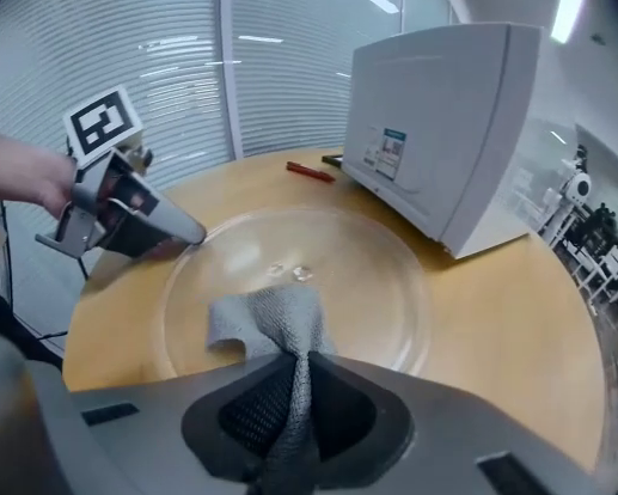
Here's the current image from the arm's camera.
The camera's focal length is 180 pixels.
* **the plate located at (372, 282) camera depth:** 0.165 m
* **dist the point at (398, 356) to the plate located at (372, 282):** 0.072 m
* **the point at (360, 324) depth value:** 0.132 m
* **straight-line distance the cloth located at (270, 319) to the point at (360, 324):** 0.071 m
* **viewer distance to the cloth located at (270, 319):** 0.112 m
